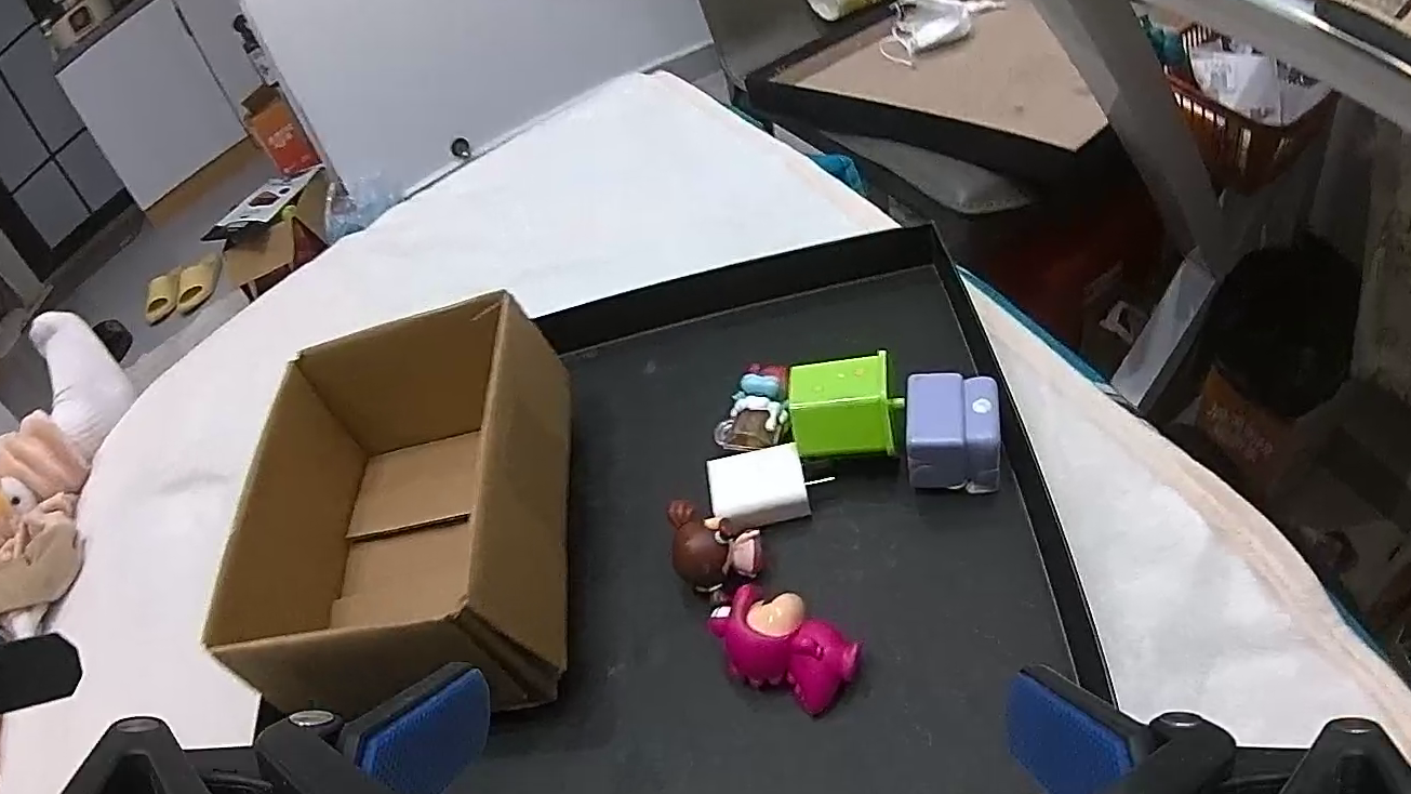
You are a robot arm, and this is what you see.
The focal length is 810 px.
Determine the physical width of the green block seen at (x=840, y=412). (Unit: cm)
5.0 cm, roughly.
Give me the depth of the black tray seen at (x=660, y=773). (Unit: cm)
The black tray seen at (x=660, y=773) sits about 34.1 cm away.
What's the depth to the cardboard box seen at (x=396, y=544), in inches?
17.4 in, roughly.
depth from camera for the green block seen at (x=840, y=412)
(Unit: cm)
Approximately 38.2 cm.
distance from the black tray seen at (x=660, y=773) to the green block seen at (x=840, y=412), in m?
Roughly 0.188 m in a straight line.
